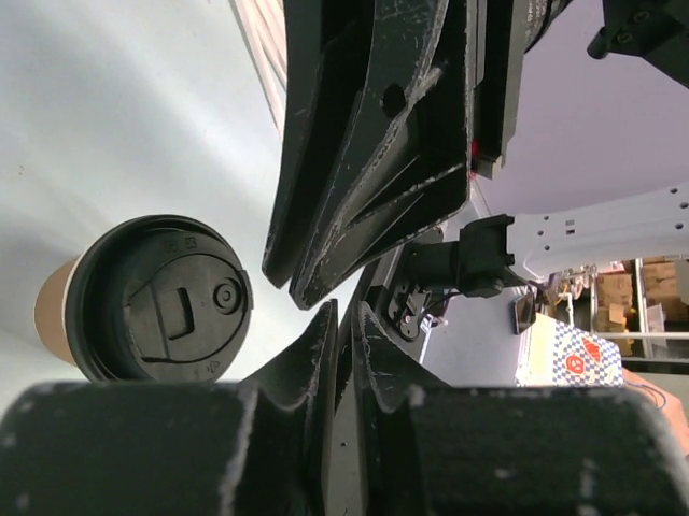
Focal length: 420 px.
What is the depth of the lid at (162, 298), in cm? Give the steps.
Physical span ≈ 8.2 cm
Endpoints: (67, 296), (251, 301)
Span in pixels = √((251 − 67)² + (301 − 296)²) = 184 px
Distance = focal length × physical span ÷ span in pixels = 420 × 8.2 ÷ 184 = 18.7 cm
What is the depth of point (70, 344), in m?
0.17
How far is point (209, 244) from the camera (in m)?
0.21
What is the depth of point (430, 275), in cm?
53.5
